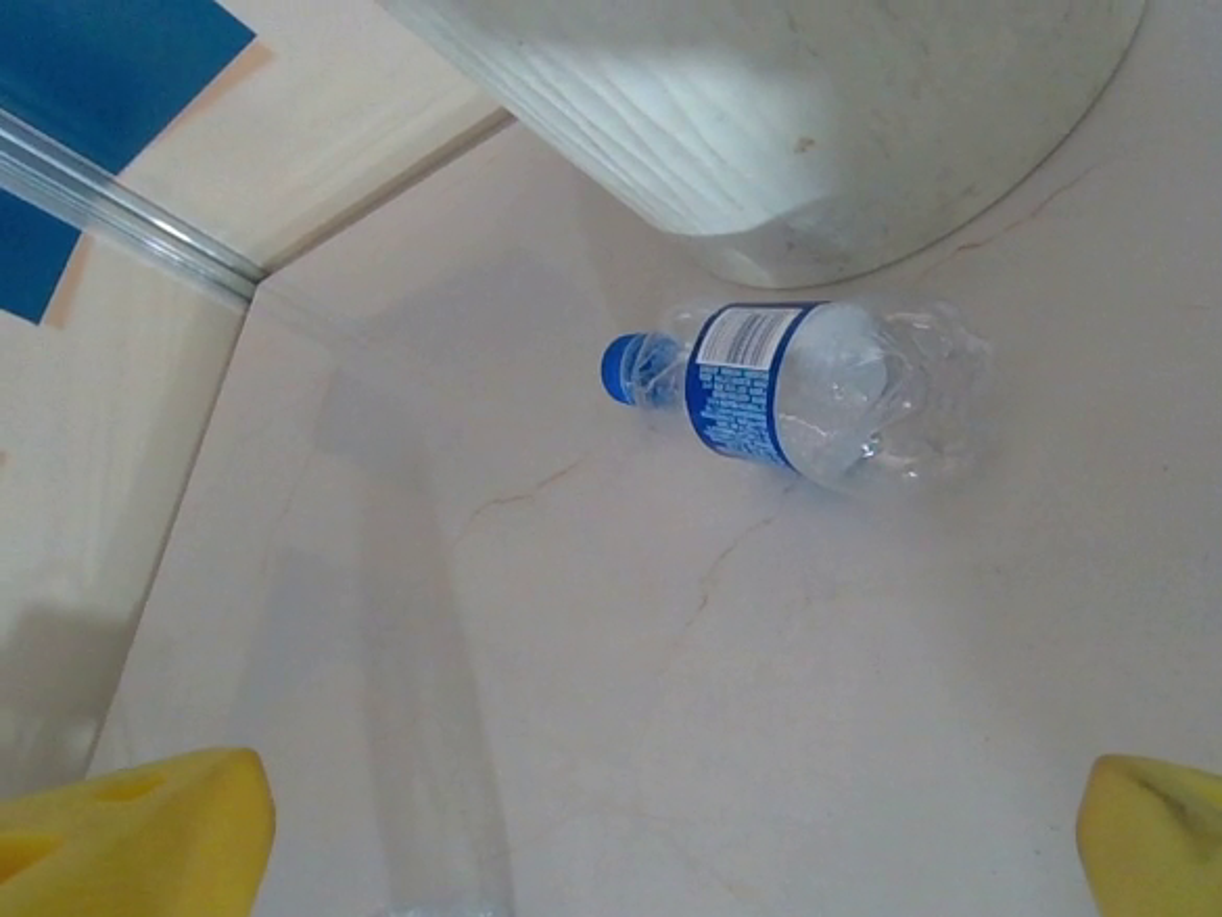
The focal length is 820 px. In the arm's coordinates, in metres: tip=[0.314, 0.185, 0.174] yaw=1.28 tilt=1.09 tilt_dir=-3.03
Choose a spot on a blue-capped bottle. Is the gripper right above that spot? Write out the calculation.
Blue-capped bottle: pixel (851, 395)
Going straight down, the gripper lands at: (1053, 872)
Gap right in the image: about -0.017 m
Gap up in the image: about 0.123 m
Image right, in the arm's axes = (cos(yaw), sin(yaw)) = (cos(1.28), sin(1.28)) = (0.287, 0.958)
Image up, in the arm's axes = (-sin(yaw), cos(yaw)) = (-0.958, 0.287)
Move = gap right * image right + gap up * image up = -0.017 * (0.287, 0.958) + 0.123 * (-0.958, 0.287) = (-0.123, 0.019) m
Goal = tip + move = (0.314, 0.185) + (-0.123, 0.019) = (0.191, 0.204) m
Length of the move = sqrt((-0.123)^2 + 0.019^2) = 0.124 m
Lined up (within 0.02 m)? 0.124 >= 0.02, so no
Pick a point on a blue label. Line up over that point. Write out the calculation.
Blue label: pixel (736, 360)
Going straight down, the gripper lands at: (1053, 872)
Gap right in the image: about -0.052 m
Gap up in the image: about 0.148 m
Image right, in the arm's axes = (cos(yaw), sin(yaw)) = (cos(1.28), sin(1.28)) = (0.287, 0.958)
Image up, in the arm's axes = (-sin(yaw), cos(yaw)) = (-0.958, 0.287)
Move = gap right * image right + gap up * image up = -0.052 * (0.287, 0.958) + 0.148 * (-0.958, 0.287) = (-0.157, -0.007) m
Goal = tip + move = (0.314, 0.185) + (-0.157, -0.007) = (0.157, 0.178) m
Length of the move = sqrt((-0.157)^2 + (-0.007)^2) = 0.157 m
Already lined up (within 0.02 m)? 0.157 >= 0.02, so no
